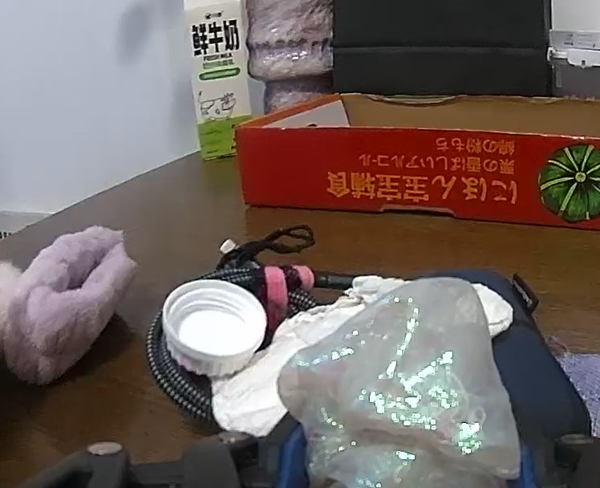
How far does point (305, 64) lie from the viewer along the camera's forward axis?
0.70 m

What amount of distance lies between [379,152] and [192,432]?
28.4cm

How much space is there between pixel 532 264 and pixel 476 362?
0.27 m

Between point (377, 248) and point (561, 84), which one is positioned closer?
point (377, 248)

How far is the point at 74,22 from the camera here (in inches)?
39.72

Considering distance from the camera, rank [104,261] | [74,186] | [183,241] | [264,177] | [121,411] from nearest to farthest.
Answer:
[121,411]
[104,261]
[183,241]
[264,177]
[74,186]

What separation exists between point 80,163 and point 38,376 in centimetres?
92.3

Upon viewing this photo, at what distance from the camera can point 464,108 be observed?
2.060 feet

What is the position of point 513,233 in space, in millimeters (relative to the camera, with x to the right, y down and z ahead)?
(152, -8, 408)

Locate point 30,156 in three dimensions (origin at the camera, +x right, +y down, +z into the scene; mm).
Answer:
(-585, -188, 1180)

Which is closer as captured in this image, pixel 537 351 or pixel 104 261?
pixel 537 351

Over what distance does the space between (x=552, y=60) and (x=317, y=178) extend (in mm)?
304

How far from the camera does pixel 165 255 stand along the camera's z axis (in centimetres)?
44.2

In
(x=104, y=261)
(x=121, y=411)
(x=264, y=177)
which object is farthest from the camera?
(x=264, y=177)

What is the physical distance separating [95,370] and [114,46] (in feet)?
2.75

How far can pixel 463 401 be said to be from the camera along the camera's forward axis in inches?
4.15

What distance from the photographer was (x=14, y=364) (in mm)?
269

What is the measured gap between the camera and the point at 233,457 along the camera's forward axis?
0.09 meters

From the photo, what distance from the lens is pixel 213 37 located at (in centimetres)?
70.7

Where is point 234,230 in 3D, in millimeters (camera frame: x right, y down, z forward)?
(-53, -11, 479)

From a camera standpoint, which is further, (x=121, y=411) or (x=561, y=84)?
(x=561, y=84)

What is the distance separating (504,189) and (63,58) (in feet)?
3.06

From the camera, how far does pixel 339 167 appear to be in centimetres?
47.5
